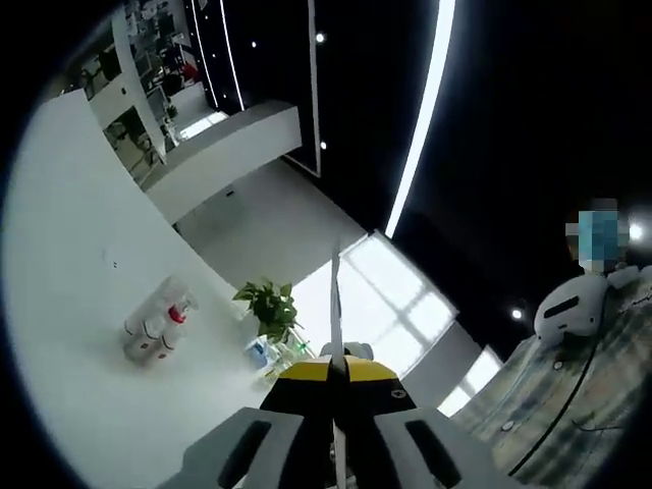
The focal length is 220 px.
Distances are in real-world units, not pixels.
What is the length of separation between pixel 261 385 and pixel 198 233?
9.979 feet

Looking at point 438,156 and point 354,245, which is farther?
point 354,245

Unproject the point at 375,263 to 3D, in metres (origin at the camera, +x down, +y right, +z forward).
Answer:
(0.066, 0.529, 2.872)

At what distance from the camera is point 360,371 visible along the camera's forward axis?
0.091m

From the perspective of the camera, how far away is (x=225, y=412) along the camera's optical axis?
38.1 centimetres

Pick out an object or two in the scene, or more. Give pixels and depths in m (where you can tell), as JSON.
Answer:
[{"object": "green potted plant", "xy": [266, 304], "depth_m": 1.075}, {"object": "white table", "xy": [71, 256]}]

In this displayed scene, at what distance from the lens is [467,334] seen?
2.416 meters

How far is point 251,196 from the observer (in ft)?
10.754

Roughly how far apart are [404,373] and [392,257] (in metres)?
1.554

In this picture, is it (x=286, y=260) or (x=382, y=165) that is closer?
(x=382, y=165)

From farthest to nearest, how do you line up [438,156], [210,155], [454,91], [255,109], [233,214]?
1. [233,214]
2. [255,109]
3. [210,155]
4. [438,156]
5. [454,91]

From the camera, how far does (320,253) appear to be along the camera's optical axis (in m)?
2.887

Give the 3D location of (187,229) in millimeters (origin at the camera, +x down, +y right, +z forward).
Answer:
(-479, -2465, 2947)

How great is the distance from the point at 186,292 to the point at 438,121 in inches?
89.20

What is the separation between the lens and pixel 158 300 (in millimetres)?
259

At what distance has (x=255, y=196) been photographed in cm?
327.7

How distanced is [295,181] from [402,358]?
312.9 centimetres

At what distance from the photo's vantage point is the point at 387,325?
2.490 metres
